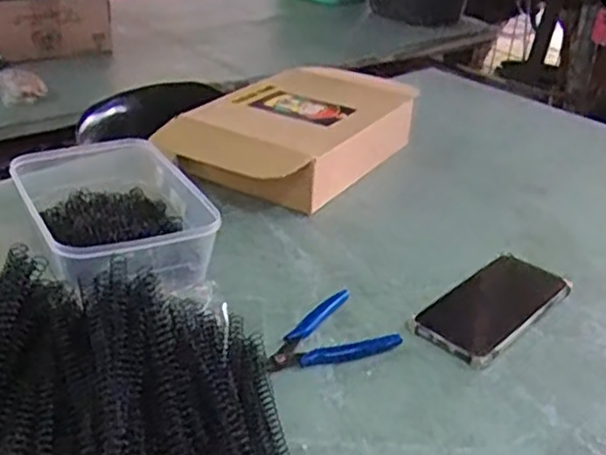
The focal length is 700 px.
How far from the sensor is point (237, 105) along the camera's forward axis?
975 mm

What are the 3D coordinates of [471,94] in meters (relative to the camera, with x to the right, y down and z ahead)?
(0.321, -0.254, 1.340)

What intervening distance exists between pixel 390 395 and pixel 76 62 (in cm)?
175.8

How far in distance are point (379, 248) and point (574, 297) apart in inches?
8.13

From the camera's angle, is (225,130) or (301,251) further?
(225,130)

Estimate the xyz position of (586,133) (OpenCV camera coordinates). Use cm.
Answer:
(46.8, -15.5, 116.5)

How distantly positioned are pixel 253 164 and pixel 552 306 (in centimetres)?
36.7

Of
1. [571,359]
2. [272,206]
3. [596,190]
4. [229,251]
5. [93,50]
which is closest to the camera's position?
[571,359]

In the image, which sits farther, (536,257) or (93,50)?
(93,50)

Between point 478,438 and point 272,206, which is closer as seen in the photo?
point 478,438

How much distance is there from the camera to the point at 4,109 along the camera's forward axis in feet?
5.229

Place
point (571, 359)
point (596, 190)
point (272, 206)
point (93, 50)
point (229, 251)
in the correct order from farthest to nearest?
point (93, 50) → point (596, 190) → point (272, 206) → point (229, 251) → point (571, 359)

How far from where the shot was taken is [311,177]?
0.824 metres

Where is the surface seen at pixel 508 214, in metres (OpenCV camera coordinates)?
(0.252, -0.016, 0.864)

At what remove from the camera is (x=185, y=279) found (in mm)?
682

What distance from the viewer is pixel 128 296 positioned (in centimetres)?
53.3

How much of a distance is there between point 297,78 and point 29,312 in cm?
63.5

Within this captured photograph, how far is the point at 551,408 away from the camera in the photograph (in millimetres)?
573

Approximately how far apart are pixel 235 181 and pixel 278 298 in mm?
217

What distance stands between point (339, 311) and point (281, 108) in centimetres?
41.6

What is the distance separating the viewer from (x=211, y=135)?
0.899m

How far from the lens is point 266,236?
0.786m

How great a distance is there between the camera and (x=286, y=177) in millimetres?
815
